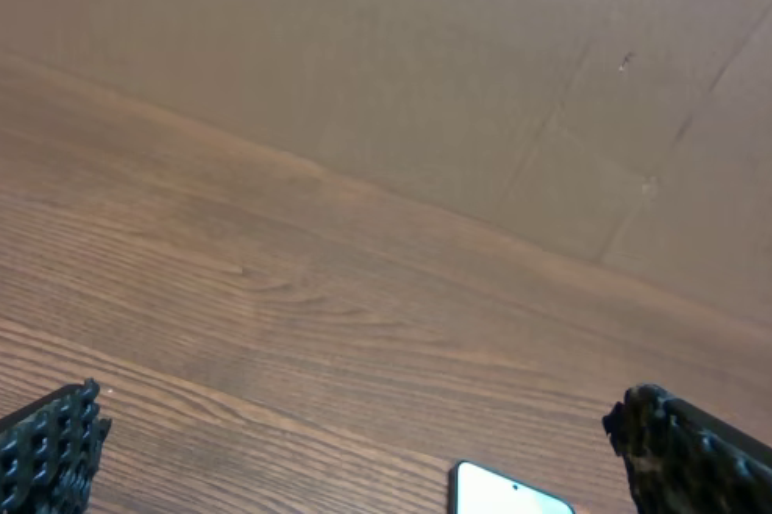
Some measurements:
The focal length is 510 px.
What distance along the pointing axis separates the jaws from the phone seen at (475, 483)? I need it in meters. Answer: 0.13 meters.
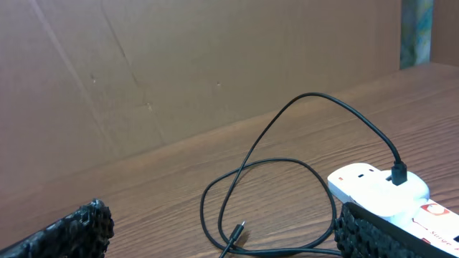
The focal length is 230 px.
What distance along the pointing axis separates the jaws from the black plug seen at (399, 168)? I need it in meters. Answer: 0.12 meters.
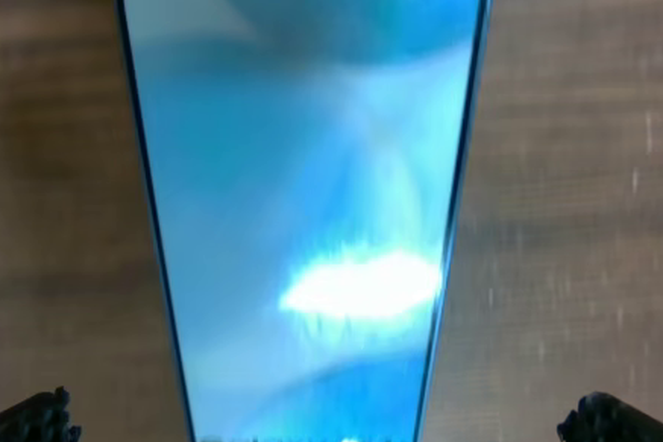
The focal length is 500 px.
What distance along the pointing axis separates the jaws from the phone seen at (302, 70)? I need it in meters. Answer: 0.05 meters.
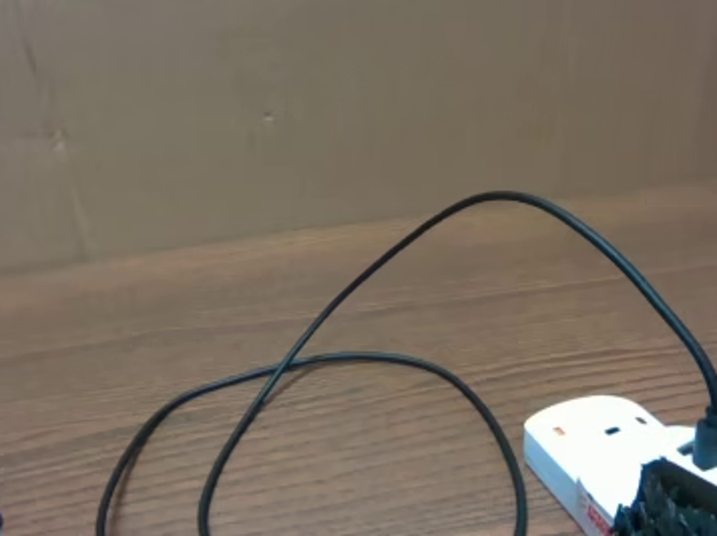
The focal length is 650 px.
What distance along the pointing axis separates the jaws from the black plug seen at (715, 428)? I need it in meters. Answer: 0.13 meters.
